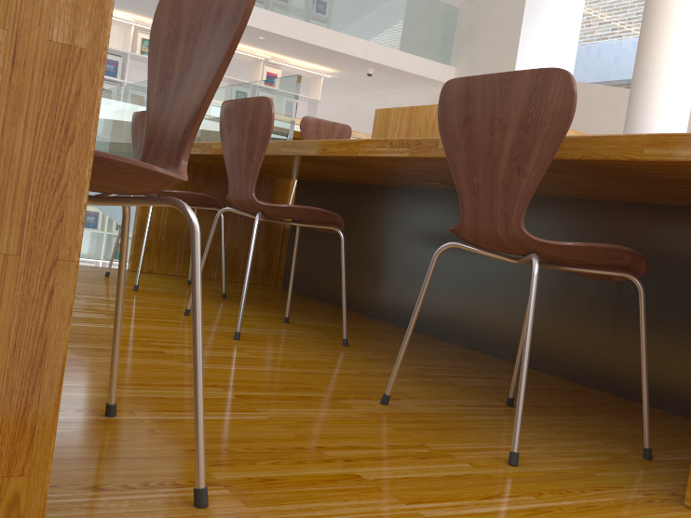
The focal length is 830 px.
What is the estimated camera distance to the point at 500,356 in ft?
9.04

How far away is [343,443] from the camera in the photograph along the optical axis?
1.40 m

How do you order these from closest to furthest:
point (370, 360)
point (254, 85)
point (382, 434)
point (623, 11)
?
1. point (382, 434)
2. point (370, 360)
3. point (254, 85)
4. point (623, 11)

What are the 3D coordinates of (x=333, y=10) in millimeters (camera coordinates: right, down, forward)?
(-130, -2868, 9620)

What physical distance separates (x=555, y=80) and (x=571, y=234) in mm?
1190

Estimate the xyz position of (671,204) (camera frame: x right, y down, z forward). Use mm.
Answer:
(894, -149, 2220)

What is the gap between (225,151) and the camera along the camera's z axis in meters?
2.60

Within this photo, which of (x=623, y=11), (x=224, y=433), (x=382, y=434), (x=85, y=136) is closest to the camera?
(x=85, y=136)

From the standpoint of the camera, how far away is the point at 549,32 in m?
9.55

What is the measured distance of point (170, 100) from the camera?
1.18m

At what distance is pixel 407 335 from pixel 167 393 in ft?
1.64

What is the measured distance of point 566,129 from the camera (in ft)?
4.64

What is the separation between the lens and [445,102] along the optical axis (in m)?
1.70

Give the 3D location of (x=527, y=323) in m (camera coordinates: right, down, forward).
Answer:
(0.32, 0.11, 1.44)

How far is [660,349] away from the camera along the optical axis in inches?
87.1

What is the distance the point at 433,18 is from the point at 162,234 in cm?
723

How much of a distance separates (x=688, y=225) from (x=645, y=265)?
0.69m

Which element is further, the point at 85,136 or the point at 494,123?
the point at 494,123

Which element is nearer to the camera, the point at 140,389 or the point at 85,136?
the point at 85,136

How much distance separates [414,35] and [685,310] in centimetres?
856

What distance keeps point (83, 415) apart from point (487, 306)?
1.75 m

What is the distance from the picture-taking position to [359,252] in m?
3.60

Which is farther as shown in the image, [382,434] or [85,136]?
[382,434]
